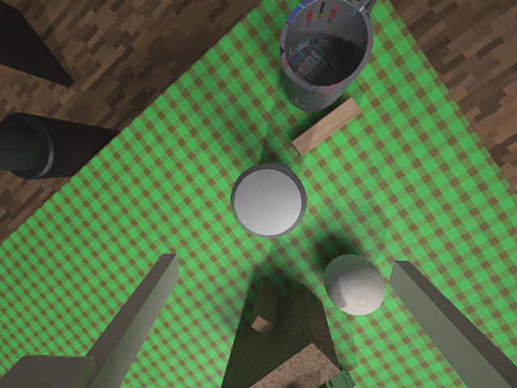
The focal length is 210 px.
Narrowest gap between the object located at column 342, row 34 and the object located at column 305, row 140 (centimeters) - 0.7cm
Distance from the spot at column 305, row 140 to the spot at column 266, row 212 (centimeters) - 13.1cm
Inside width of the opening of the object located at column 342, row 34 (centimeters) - 6.6cm
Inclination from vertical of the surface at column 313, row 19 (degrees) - 0 deg
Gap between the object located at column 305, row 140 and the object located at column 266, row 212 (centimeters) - 1.9cm
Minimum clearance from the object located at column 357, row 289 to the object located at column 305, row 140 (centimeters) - 12.7cm
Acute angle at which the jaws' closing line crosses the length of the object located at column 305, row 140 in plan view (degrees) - 38 deg
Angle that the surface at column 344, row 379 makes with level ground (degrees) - 90 deg
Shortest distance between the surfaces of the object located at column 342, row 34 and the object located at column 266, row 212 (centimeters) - 6.6cm
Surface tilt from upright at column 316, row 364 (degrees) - 90 deg
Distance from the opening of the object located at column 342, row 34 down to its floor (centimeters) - 6.9cm
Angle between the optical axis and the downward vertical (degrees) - 11 deg
